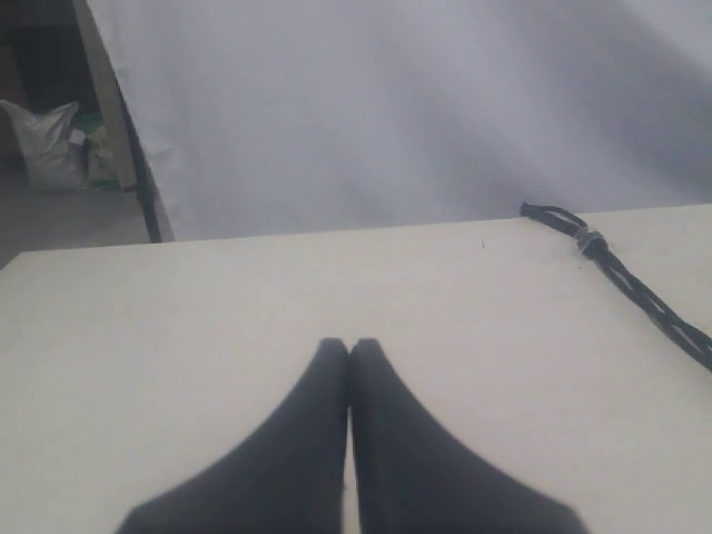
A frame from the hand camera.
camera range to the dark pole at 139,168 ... 96 cm
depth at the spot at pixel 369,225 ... 102 cm
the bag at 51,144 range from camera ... 191 cm
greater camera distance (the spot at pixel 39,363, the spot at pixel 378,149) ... the spot at pixel 378,149
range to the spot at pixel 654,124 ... 102 cm
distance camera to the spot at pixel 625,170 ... 106 cm
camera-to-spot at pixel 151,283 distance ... 63 cm
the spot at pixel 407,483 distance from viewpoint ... 6 cm
